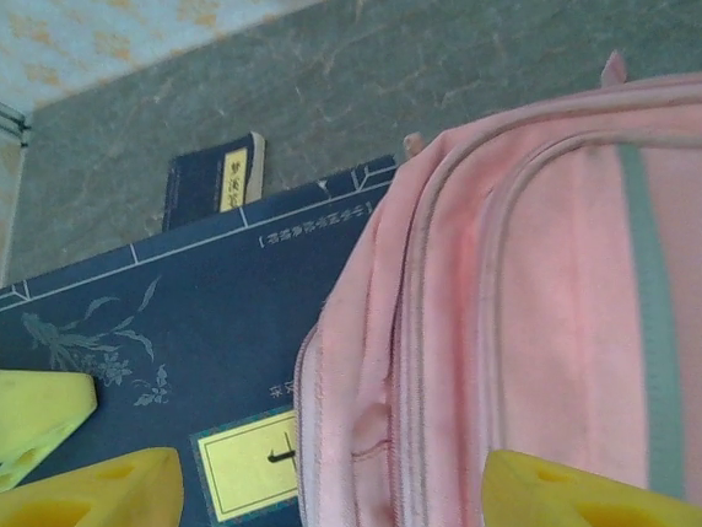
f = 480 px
Relative to the book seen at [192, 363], the gripper is on the right.
to get centred horizontally in the frame, the bag seen at [524, 301] needs to go left.
